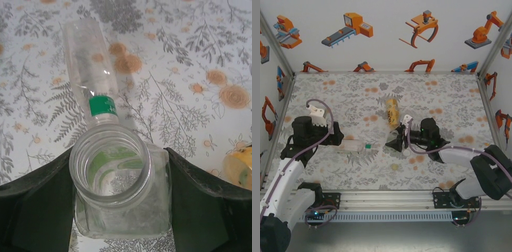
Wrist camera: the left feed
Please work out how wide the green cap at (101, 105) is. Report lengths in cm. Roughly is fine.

about 3 centimeters

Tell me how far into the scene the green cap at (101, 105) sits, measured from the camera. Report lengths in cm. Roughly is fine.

about 25 centimeters

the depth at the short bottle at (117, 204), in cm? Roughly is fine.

about 11 centimeters

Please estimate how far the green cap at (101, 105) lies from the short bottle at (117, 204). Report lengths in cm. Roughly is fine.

about 15 centimeters

